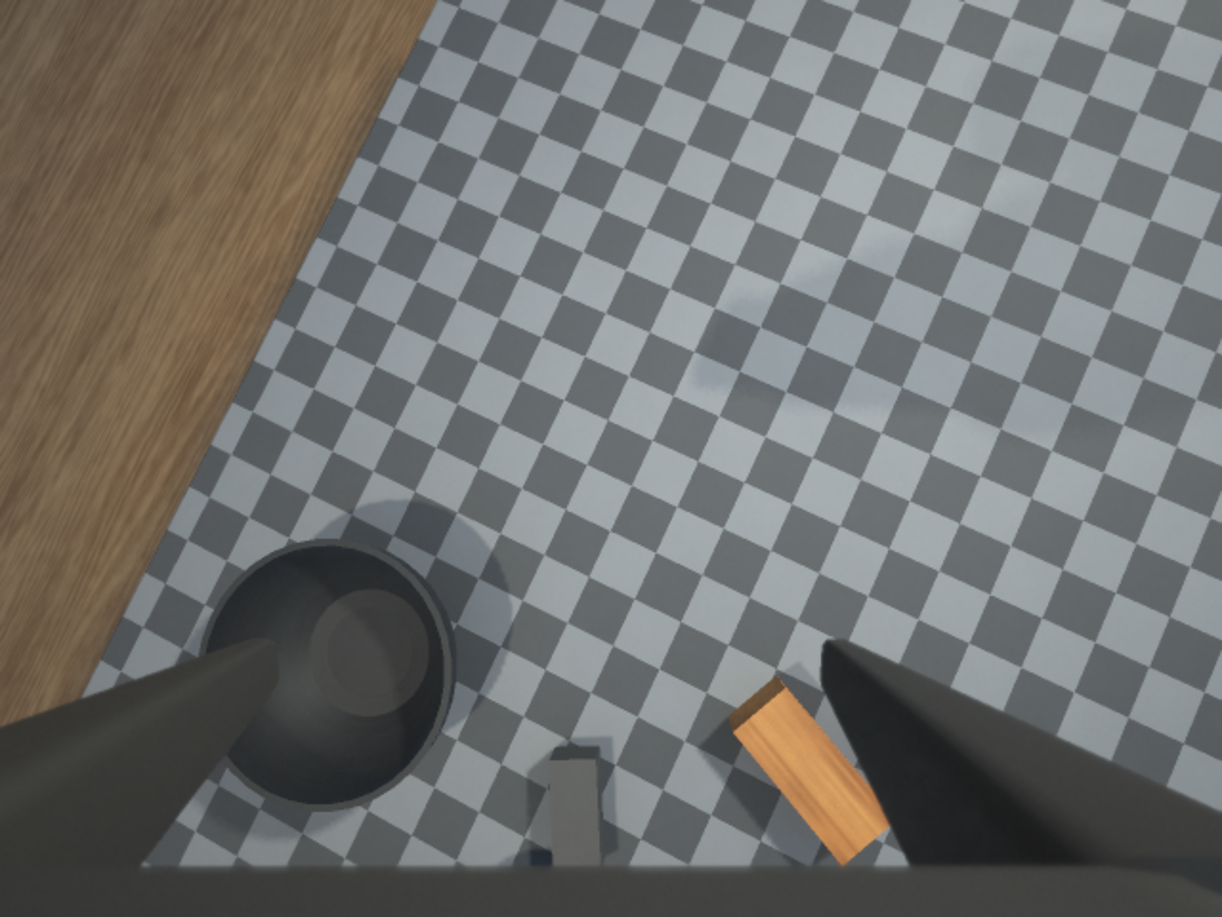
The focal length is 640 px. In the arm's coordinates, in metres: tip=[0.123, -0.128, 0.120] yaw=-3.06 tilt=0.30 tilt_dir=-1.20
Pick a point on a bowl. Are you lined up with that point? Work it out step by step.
Bowl: pixel (338, 671)
Where the gripper would land: (624, 571)
Offset right in the image ≈ -0.142 m
Offset up in the image ≈ -0.050 m
Image right, in the arm's axes = (cos(yaw), sin(yaw)) = (cos(-3.06), sin(-3.06)) = (-0.997, -0.082)
Image up, in the arm's axes = (-sin(yaw), cos(yaw)) = (0.082, -0.997)
Move = offset right × image right + offset up × image up = -0.142 × (-0.997, -0.082) + (-0.050) × (0.082, -0.997) = (0.137, 0.061) m
New position = tip + move = (0.123, -0.128) + (0.137, 0.061) = (0.260, -0.067) m
Distance to move = √(0.137² + 0.061²) = 0.150 m
Lined up (within 0.02 m)? 0.150 ≥ 0.02, so no
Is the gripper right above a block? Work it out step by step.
Block: pixel (577, 807)
Where the gripper would land: (624, 571)
Offset right in the image ≈ -0.020 m
Offset up in the image ≈ -0.103 m
Image right, in the arm's axes = (cos(yaw), sin(yaw)) = (cos(-3.06), sin(-3.06)) = (-0.997, -0.082)
Image up, in the arm's axes = (-sin(yaw), cos(yaw)) = (0.082, -0.997)
Move = offset right × image right + offset up × image up = -0.020 × (-0.997, -0.082) + (-0.103) × (0.082, -0.997) = (0.011, 0.104) m
New position = tip + move = (0.123, -0.128) + (0.011, 0.104) = (0.134, -0.024) m
Distance to move = √(0.011² + 0.104²) = 0.105 m
Lined up (within 0.02 m)? 0.105 ≥ 0.02, so no
